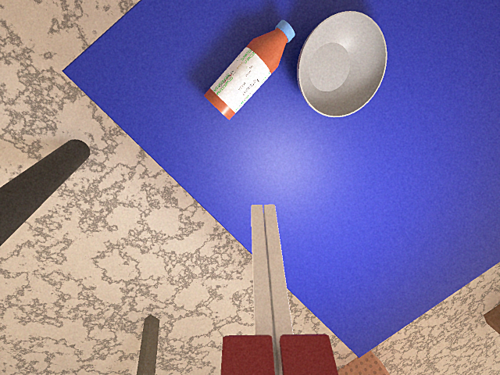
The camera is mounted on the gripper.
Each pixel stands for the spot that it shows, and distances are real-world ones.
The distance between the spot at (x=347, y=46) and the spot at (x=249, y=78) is 19.8 cm.
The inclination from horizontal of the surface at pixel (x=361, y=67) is 39°.
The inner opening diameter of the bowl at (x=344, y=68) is 15.2 cm.
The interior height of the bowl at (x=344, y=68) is 4.7 cm.
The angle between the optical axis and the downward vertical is 28°.
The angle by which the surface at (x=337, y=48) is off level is 1°.
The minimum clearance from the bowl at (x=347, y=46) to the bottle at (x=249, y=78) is 1.8 cm.
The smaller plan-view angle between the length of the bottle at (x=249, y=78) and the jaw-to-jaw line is 45°.
